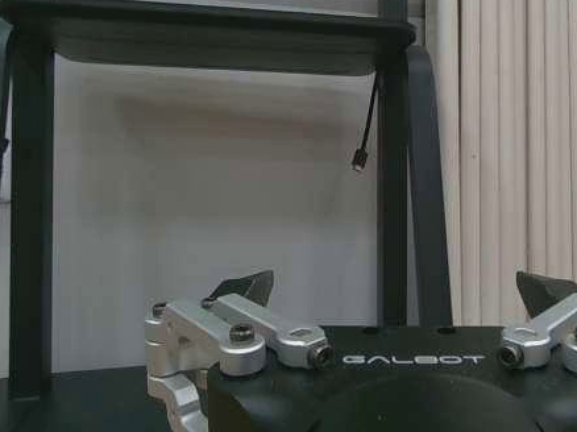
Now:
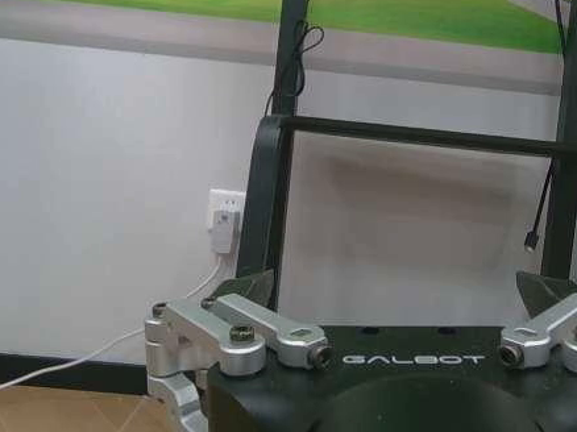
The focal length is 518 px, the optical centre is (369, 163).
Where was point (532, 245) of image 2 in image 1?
[361, 163]
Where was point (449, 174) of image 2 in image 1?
[267, 106]
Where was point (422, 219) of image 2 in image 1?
[240, 161]
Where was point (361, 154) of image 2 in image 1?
[156, 89]
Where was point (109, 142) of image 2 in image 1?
out of view
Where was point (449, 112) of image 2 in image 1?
hidden
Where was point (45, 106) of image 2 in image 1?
out of view
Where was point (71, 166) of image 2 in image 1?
out of view
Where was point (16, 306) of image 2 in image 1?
out of view
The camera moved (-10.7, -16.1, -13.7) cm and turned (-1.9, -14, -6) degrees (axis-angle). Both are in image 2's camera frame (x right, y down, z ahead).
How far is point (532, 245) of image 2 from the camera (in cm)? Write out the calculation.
Match in image 1: (361, 163)
Lens distortion: small
With the camera's turn undone = (361, 163) rotated by (1.9, 14, 6) degrees = (490, 151)
Disparity in y = 151 - 245 = -94 px
Pixels from centre = 151 - 163 = -12 px
Depth = (focal length * move down - pixels from centre * move ahead) / disparity = (518 * (-16.1) - (-12) * (-13.7)) / (-94) = (-8339.8 - 164.4) / (-94) = -8504.2 / (-94) = 90.5 cm
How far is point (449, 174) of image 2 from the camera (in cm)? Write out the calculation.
Match in image 1: (267, 106)
Lens distortion: small
With the camera's turn undone = (267, 106) rotated by (1.9, 14, 6) degrees = (402, 86)
Disparity in y = 86 - 174 = -88 px
Pixels from centre = 86 - 163 = -77 px
Depth = (focal length * move down - pixels from centre * move ahead) / disparity = (518 * (-16.1) - (-77) * (-13.7)) / (-88) = (-8339.8 - 1054.9) / (-88) = -9394.7 / (-88) = 106.8 cm
